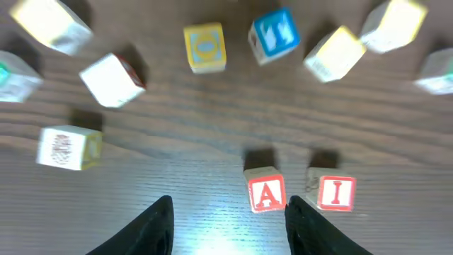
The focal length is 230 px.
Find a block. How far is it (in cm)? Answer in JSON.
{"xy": [274, 38], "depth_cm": 18.1}
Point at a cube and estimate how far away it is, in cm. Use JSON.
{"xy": [69, 146], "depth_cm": 17.8}
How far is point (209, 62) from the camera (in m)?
0.18
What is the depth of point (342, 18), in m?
0.21
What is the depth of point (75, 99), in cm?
20.4
